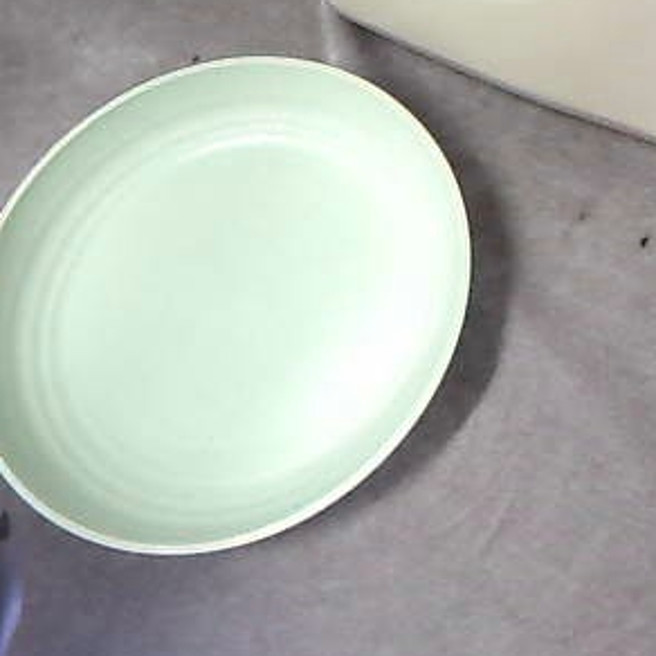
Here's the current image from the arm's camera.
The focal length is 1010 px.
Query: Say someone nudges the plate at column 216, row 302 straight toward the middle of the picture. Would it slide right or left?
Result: right
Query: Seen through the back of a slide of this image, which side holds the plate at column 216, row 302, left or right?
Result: right
